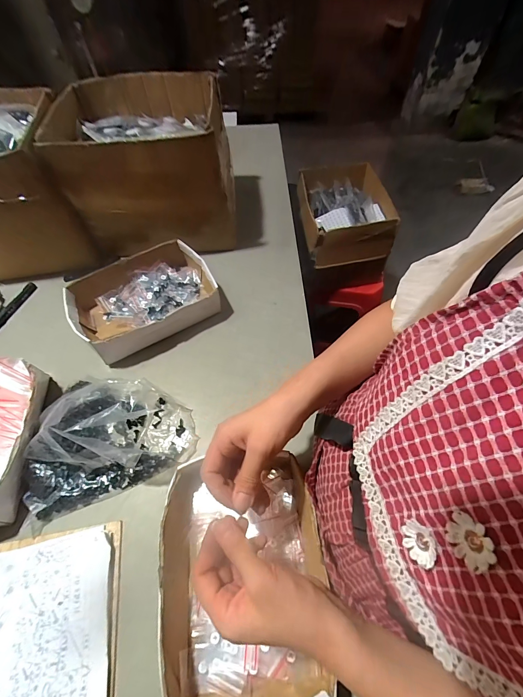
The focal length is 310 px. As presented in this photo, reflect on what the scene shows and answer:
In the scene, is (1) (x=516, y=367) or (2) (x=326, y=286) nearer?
(1) (x=516, y=367)

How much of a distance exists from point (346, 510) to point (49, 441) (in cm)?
37.1

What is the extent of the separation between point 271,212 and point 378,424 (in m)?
0.747

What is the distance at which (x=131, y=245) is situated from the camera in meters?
0.737

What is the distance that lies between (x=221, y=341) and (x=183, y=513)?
293 mm

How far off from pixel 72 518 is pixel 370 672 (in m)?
0.392

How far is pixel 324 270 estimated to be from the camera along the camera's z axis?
3.171ft

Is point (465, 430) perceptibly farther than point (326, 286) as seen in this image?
No

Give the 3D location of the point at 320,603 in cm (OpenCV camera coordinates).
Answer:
(4.8, 20.9, 25.4)

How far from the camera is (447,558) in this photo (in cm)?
18.9

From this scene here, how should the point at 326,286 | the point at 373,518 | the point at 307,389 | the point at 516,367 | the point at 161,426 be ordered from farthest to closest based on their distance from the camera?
the point at 326,286
the point at 161,426
the point at 307,389
the point at 373,518
the point at 516,367

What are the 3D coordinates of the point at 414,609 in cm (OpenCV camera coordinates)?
(10.4, 17.7, 20.9)

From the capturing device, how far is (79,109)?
700mm

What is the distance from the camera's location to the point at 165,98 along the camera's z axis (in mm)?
755

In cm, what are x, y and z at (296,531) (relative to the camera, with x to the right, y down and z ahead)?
(4.7, 24.1, 40.9)

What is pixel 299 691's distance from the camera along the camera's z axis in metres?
0.315

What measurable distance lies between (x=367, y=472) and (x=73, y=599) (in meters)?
0.400

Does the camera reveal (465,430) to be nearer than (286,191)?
Yes

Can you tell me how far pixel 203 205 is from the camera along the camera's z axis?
0.632 meters

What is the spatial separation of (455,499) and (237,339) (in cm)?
44.2

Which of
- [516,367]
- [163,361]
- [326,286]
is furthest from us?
[326,286]

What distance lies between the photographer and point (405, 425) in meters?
0.217

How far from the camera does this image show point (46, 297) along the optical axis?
0.671 meters
